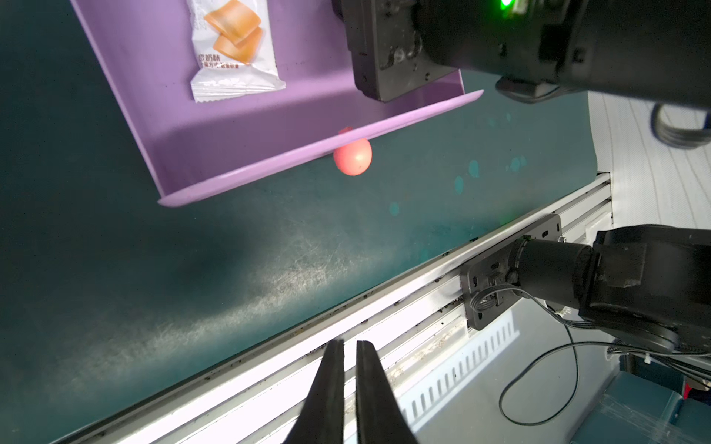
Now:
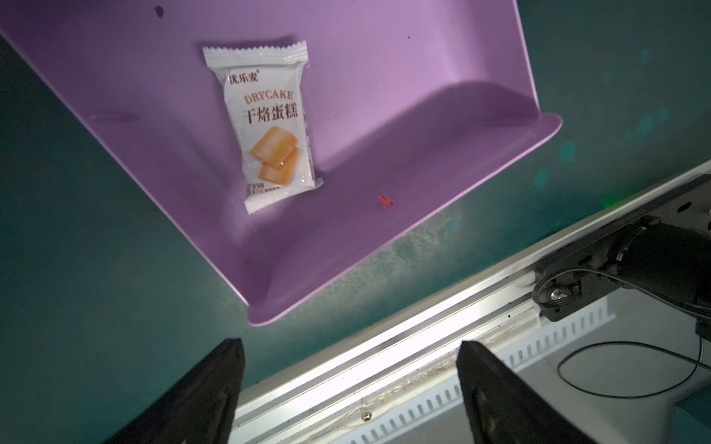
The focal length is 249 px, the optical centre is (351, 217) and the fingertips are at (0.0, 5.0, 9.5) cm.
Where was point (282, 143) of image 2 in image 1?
[244, 18]
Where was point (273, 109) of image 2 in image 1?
out of view
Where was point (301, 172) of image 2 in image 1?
[264, 57]
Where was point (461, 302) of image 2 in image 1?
[399, 301]
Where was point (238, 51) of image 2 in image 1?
out of view
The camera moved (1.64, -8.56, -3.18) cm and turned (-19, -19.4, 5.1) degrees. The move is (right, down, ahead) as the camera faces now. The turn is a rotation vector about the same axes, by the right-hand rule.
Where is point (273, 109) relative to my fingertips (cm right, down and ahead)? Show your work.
Match in image 1: out of view, so can't triangulate
Estimated depth: about 14.5 cm
Right of the camera: about -4.5 cm
Down from the camera: about -5.9 cm
Offset = (right, down, depth) - fingertips = (-4.5, -5.9, 14.5) - (0.0, 5.0, 9.5) = (-4.5, -10.9, 5.0) cm
Between the fingers? no
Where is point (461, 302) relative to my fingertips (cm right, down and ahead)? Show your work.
Match in image 1: (399, 301)
Lens distortion: small
Without the rotation = (399, 301) rotated by (19, 19.4, -5.1) degrees = (496, 211)
Parallax in y = 211 - 302 = -91 px
Pixels from centre = 211 - 217 = -6 px
Depth = (focal length * move down - pixels from centre * move ahead) / parallax = (249 * (-8.56) - (-6) * (-3.18)) / (-91) = (-2131.44 - 19.08) / (-91) = -2150.52 / (-91) = 23.6 cm
Right of the camera: about 10.4 cm
Down from the camera: about 7.5 cm
Offset = (right, down, depth) - fingertips = (10.4, 7.5, 23.6) - (0.0, 5.0, 9.5) = (10.4, 2.5, 14.1) cm
Between the fingers? no
